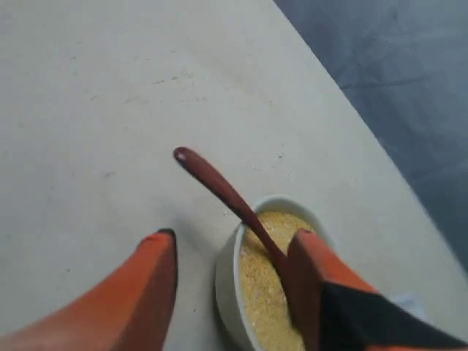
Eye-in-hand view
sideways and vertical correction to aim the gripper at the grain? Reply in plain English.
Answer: 2 centimeters to the right and 11 centimeters down in the gripper frame.
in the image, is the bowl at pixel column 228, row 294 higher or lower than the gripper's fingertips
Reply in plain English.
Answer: The bowl at pixel column 228, row 294 is lower in the image.
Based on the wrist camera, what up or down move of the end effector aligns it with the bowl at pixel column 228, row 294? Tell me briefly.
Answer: Looks like 9 centimeters down.
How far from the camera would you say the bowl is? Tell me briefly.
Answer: Roughly 24 centimeters.
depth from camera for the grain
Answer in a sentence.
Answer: That's 25 centimeters.
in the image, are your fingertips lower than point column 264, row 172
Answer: Yes.
